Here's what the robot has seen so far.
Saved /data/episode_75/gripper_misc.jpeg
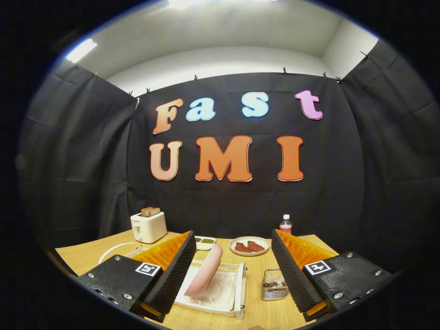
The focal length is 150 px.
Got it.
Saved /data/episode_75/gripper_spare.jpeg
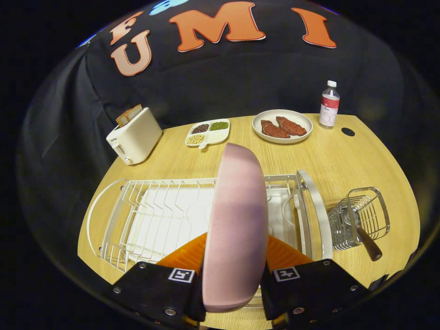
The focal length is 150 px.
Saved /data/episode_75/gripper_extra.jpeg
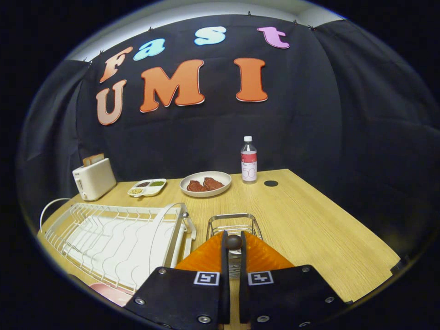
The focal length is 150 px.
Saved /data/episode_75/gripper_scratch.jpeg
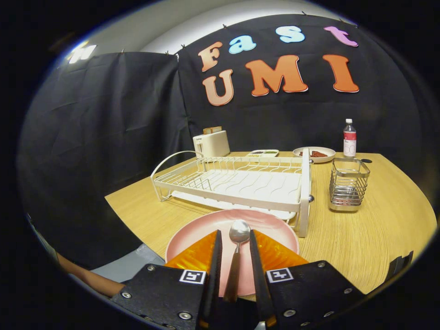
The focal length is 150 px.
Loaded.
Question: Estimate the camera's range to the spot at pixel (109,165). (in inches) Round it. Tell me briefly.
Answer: Maybe 34 inches.

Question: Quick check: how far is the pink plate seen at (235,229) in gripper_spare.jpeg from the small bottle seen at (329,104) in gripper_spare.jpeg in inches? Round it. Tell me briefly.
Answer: Looks like 19 inches.

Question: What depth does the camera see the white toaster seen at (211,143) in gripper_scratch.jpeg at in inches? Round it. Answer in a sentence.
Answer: The white toaster seen at (211,143) in gripper_scratch.jpeg sits about 28 inches away.

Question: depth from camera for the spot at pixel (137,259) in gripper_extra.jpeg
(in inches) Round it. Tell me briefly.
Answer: 8 inches, roughly.

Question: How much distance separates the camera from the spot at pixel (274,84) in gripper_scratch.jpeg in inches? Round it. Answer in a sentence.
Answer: I'd say 28 inches.

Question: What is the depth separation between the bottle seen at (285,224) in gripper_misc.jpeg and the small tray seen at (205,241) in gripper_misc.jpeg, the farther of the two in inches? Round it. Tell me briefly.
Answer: 4 inches.

